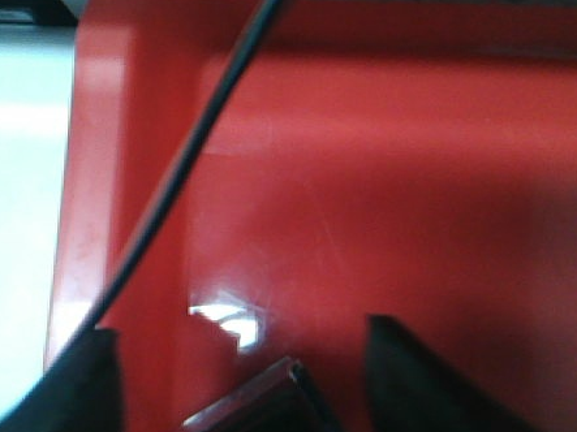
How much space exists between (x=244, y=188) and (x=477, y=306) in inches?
2.59

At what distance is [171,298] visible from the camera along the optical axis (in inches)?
6.30

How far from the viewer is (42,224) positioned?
16.9cm

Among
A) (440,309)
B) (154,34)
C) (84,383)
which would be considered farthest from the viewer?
(440,309)

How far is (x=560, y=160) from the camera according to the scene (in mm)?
167

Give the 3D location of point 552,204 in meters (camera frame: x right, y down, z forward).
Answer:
(0.066, -0.003, 0.166)

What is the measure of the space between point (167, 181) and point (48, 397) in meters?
0.061

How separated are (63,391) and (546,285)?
118 mm

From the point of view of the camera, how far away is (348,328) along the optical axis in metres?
0.162

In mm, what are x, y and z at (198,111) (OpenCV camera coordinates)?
(-23, -27, 164)

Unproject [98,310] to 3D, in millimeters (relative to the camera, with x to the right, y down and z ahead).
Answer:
(-40, 20, 134)

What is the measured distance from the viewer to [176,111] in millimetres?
157

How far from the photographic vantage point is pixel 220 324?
0.532 ft

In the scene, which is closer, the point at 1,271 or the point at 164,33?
the point at 164,33

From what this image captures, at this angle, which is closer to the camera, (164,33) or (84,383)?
(84,383)

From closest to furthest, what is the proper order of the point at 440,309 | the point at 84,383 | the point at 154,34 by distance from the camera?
the point at 84,383 → the point at 154,34 → the point at 440,309

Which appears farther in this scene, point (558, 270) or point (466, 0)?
point (558, 270)

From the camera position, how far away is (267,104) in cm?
16.8

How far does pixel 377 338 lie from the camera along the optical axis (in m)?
0.148

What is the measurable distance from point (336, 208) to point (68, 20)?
0.089 m

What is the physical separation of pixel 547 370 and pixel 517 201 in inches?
1.65

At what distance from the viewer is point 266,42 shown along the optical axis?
167mm

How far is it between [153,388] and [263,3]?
3.90 inches
